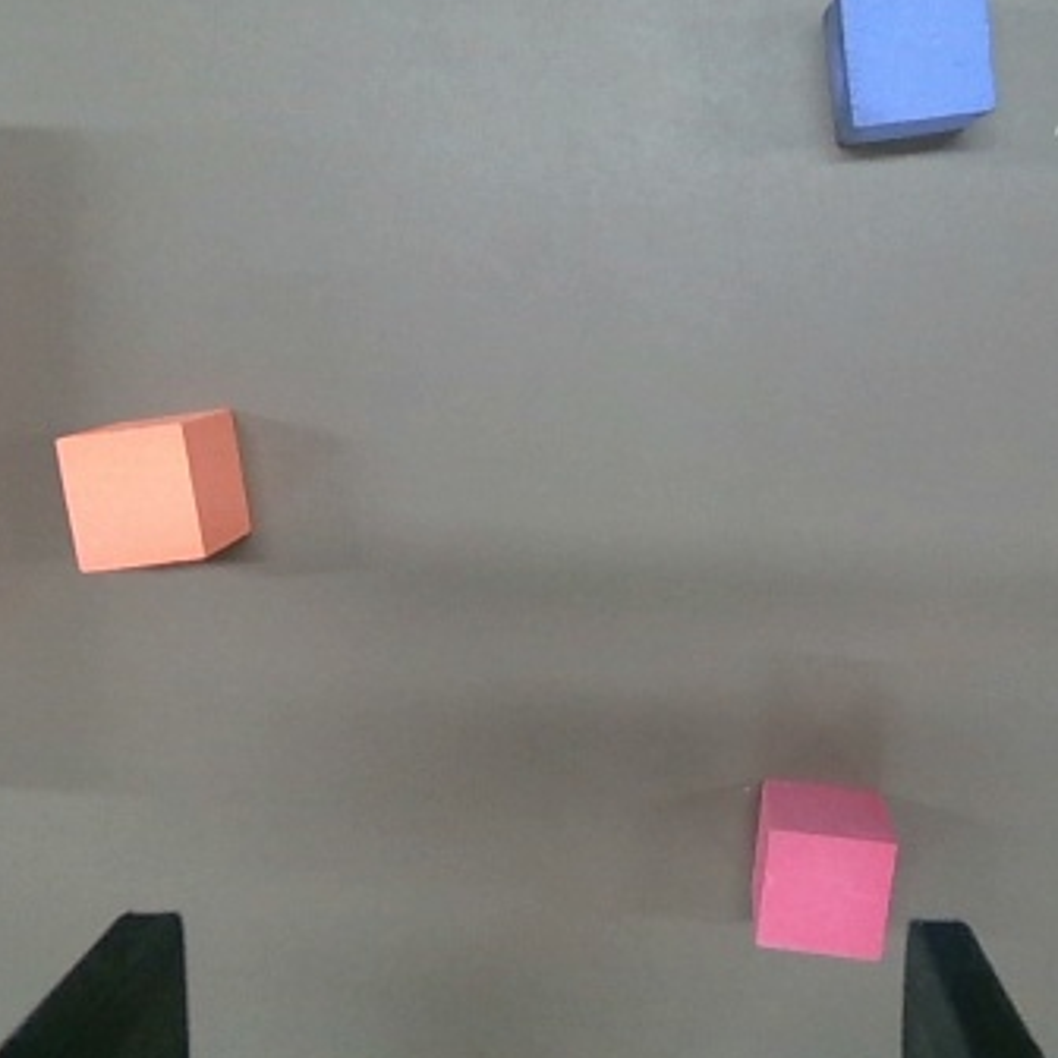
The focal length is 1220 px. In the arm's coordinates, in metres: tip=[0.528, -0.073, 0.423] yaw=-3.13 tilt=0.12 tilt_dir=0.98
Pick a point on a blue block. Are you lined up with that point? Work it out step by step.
Blue block: at (908, 33)
Going straight down, the gripper lands at: (668, 444)
Offset right in the image ≈ 0.101 m
Offset up in the image ≈ 0.178 m
Image right, in the arm's axes = (cos(yaw), sin(yaw)) = (cos(-3.13), sin(-3.13)) = (-1.000, -0.012)
Image up, in the arm's axes = (-sin(yaw), cos(yaw)) = (0.012, -1.000)
Move = offset right * image right + offset up * image up = 0.101 * (-1.000, -0.012) + 0.178 * (0.012, -1.000) = (-0.099, -0.179) m
Goal = tip + move = (0.528, -0.073) + (-0.099, -0.179) = (0.429, -0.252) m
Distance to move = sqrt((-0.099)^2 + (-0.179)^2) = 0.205 m
Lined up (within 0.02 m)? 0.205 >= 0.02, so no
